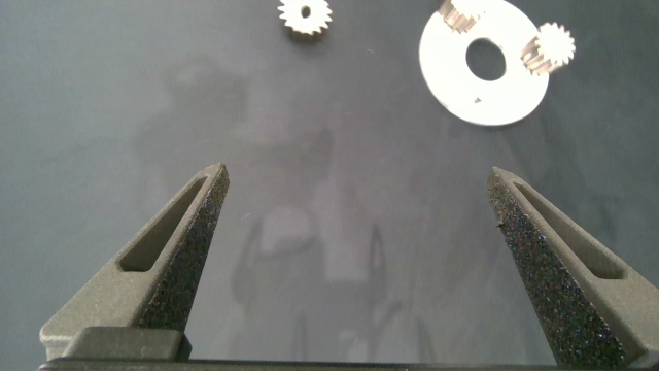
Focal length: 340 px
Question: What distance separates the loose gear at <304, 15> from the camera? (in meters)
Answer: 0.313 m

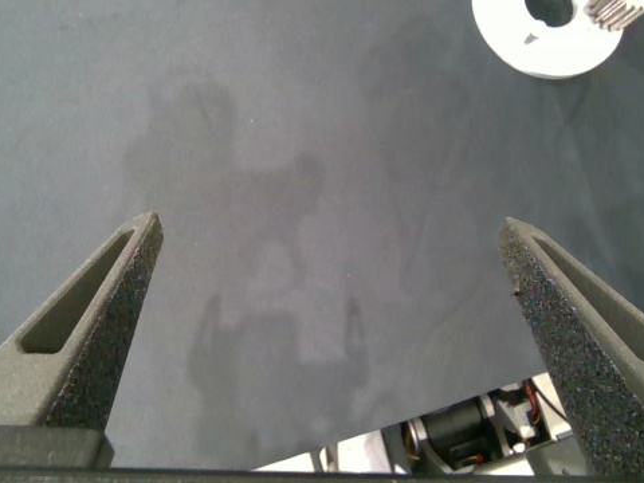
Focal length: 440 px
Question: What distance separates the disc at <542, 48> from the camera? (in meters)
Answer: 0.392 m

